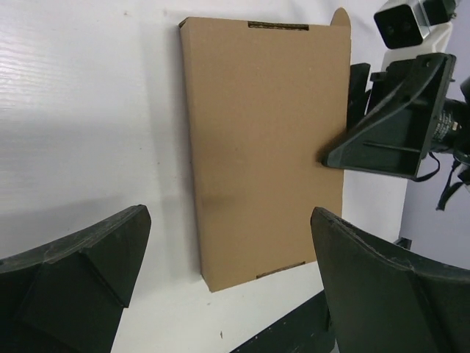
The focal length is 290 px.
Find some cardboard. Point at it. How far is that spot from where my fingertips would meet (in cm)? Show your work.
Where the fingertips would meet: pixel (229, 210), depth ≈ 15.0 cm
Cardboard: pixel (266, 84), depth ≈ 21.0 cm
Ahead = object depth - fingertip depth = 21.0 - 15.0 = 6.0 cm
Right of the fingertips ≈ 2.6 cm
Down from the fingertips ≈ -8.5 cm
Distance = √(ahead² + right² + down²) = √(6.0² + 2.6² + (-8.5)²) = 10.7 cm
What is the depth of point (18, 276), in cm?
6.3
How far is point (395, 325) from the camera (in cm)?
7.2
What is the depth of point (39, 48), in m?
0.149
